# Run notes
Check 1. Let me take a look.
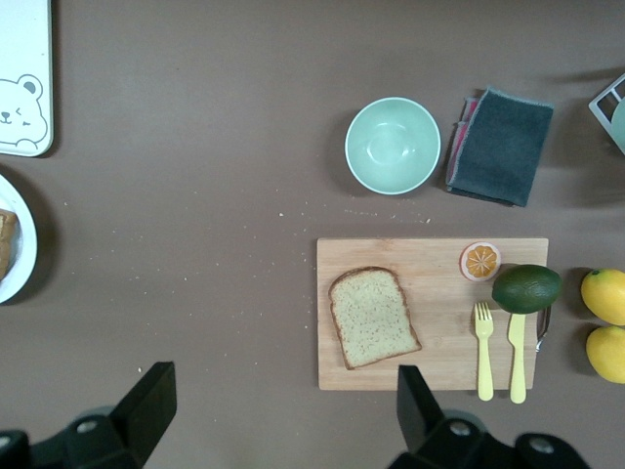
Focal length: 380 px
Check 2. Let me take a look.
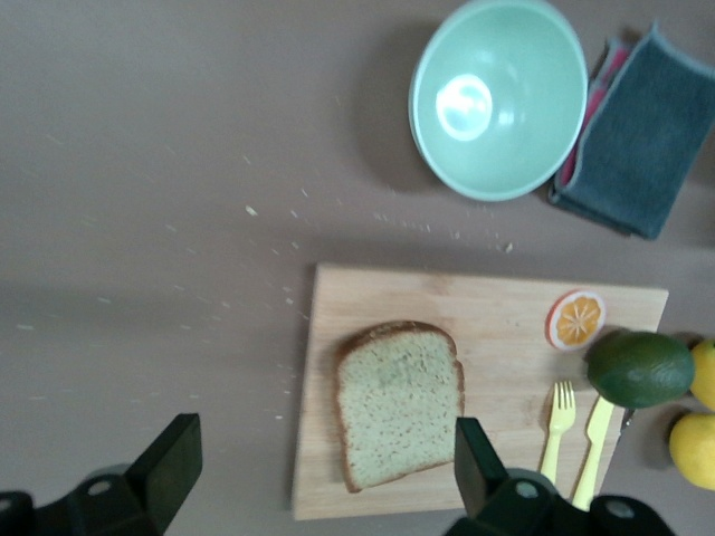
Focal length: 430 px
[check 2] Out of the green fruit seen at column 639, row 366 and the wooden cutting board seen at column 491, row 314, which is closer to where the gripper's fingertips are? The wooden cutting board
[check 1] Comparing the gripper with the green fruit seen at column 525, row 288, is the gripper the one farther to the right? Nope
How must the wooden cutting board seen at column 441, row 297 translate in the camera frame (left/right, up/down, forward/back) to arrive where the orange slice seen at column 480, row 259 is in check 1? Right: 0.050 m, up: 0.057 m and back: 0.017 m
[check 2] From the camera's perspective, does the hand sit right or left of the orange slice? Left
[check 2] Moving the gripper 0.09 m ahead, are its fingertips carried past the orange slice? Nope
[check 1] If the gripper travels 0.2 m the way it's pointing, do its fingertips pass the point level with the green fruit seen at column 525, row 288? Nope
